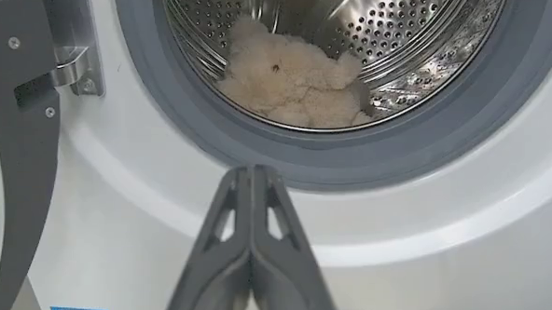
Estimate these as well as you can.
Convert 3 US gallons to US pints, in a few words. 24 US pints
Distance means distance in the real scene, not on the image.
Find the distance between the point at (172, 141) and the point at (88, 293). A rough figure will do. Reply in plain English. From the point at (172, 141) to the point at (88, 293) it is 0.22 meters.
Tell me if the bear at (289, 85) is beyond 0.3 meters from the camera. Yes
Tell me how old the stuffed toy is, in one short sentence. I can't tell the toy's age from the photo.
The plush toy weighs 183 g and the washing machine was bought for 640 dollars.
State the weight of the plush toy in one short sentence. The plush toy weighs 183 g.
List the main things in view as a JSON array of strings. ["washing machine", "open door", "metal drum", "plush toy", "gripper"]
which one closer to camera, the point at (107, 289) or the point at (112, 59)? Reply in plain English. Of the two, the point at (107, 289) and the point at (112, 59), the one nearest the camera is the point at (112, 59).
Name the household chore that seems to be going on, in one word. Laundry
